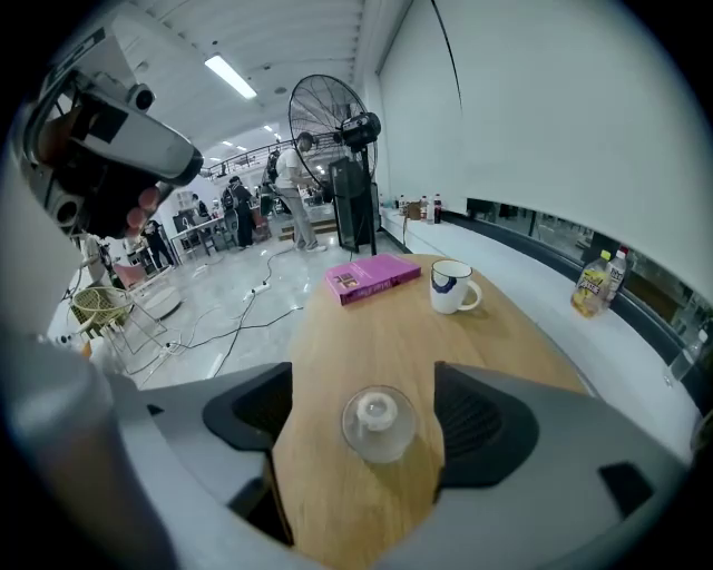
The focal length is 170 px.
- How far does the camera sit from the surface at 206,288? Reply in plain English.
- I'd estimate 165.5cm.
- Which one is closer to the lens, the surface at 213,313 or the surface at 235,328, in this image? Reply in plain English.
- I'd say the surface at 235,328.
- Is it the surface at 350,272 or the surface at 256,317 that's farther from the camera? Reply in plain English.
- It would be the surface at 256,317.
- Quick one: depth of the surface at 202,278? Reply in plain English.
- I'd say 198.6cm.
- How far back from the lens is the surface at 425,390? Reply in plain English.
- 20.0cm, roughly.
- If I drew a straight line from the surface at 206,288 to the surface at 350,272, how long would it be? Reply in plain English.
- ~220.1cm
